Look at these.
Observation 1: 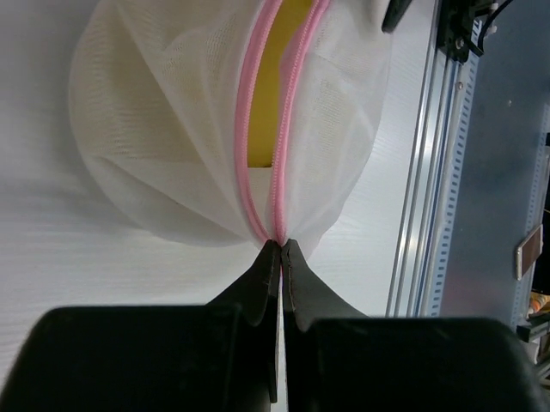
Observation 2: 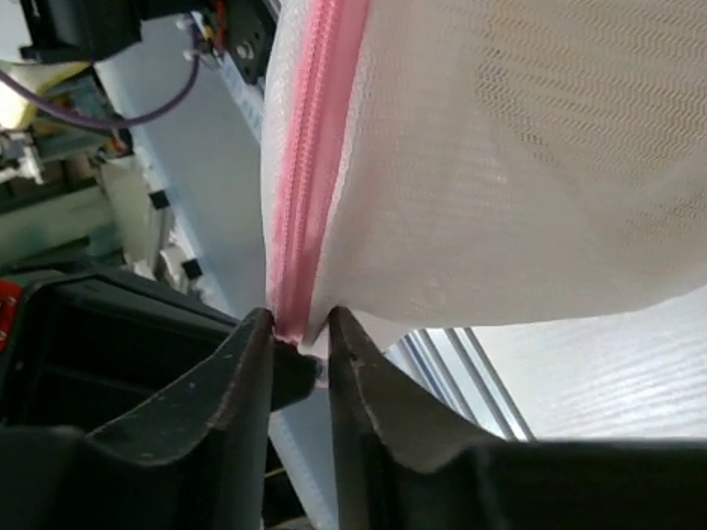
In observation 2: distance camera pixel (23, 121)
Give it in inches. 66.8 in
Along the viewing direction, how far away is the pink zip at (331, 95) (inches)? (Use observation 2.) 4.9 in
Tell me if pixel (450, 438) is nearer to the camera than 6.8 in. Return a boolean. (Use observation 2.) true
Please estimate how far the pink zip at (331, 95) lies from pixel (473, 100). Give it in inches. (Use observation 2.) 1.5 in
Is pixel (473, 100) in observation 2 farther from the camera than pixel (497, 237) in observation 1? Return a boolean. false
